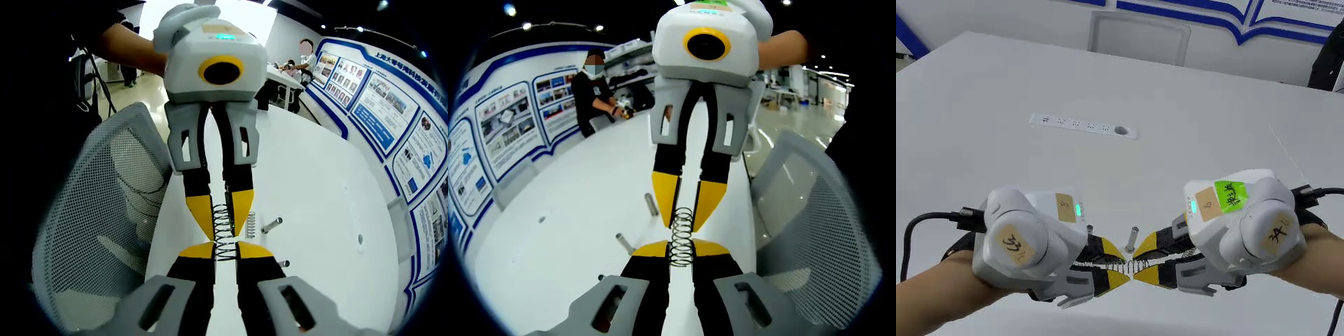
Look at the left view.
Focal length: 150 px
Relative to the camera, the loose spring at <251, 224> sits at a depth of 276 mm.
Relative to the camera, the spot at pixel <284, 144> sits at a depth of 489 mm.
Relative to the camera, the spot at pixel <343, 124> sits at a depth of 2118 mm.
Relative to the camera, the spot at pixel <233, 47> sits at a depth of 61 mm.
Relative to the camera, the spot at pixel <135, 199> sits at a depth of 243 mm.
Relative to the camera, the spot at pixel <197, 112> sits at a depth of 120 mm.
